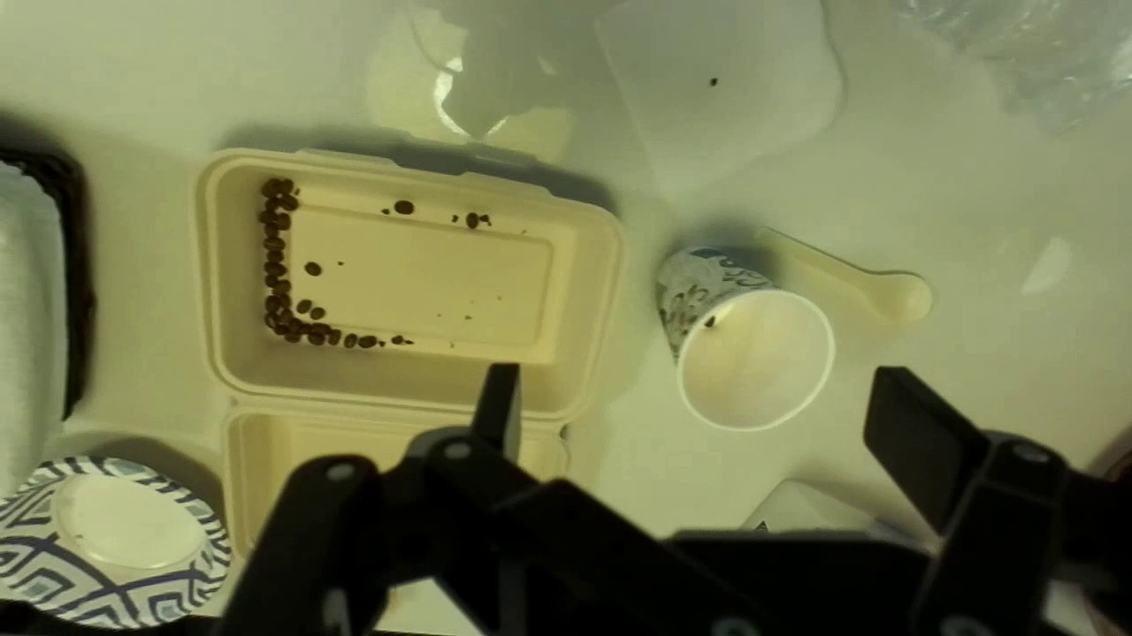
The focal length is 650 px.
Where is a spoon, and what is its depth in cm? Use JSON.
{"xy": [876, 288], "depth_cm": 46.6}
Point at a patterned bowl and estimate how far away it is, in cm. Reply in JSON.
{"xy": [125, 540], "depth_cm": 47.8}
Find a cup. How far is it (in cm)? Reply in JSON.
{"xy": [753, 362], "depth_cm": 41.3}
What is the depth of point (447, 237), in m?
0.412
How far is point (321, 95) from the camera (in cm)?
37.2
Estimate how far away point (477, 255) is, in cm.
41.9
